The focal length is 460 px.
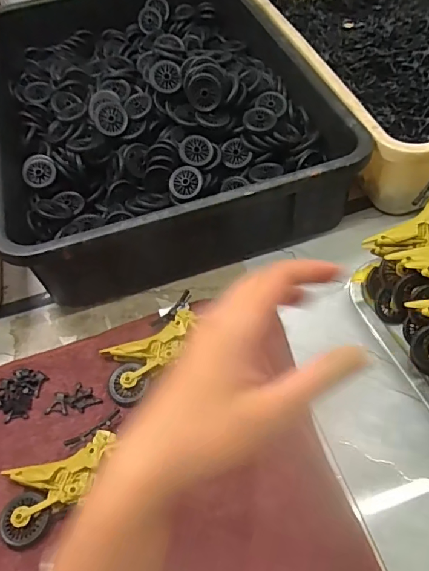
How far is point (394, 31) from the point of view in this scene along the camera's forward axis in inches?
23.43

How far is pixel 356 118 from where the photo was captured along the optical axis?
460mm

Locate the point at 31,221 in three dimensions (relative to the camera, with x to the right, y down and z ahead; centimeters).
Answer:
(-18.5, -6.4, 48.6)

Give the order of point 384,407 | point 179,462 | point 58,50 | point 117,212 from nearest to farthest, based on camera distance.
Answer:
point 179,462 < point 384,407 < point 117,212 < point 58,50

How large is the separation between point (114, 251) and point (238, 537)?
0.850ft

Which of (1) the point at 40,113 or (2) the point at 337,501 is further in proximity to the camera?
(1) the point at 40,113

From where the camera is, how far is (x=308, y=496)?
0.338 metres

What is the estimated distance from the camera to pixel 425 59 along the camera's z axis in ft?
1.849

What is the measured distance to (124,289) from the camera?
0.479 m

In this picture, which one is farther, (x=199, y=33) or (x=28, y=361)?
(x=199, y=33)

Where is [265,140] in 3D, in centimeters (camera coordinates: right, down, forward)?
(5.6, -15.8, 51.6)

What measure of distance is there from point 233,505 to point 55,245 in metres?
0.251

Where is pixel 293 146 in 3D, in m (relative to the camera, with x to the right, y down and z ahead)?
(0.087, -0.152, 0.517)

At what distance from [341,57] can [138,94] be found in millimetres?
259

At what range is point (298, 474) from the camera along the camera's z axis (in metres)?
0.350

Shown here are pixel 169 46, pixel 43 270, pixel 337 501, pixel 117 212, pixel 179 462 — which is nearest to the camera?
pixel 179 462

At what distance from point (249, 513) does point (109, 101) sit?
0.450 meters

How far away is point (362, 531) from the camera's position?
1.046 ft

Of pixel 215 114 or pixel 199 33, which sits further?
pixel 199 33

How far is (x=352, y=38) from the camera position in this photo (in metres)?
0.607

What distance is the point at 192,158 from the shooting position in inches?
20.29

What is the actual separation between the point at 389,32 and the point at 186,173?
33.3 cm

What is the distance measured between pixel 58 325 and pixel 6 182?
0.484ft
